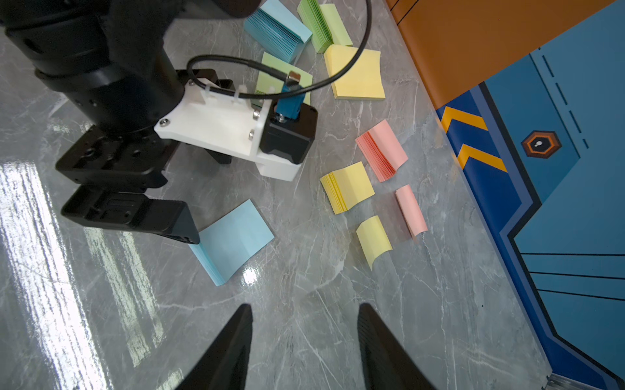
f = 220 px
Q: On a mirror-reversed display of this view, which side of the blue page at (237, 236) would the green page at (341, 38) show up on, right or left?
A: left
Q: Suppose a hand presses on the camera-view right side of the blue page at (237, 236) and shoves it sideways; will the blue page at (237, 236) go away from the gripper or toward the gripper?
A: away from the gripper
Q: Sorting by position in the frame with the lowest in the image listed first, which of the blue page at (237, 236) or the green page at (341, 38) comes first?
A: the blue page
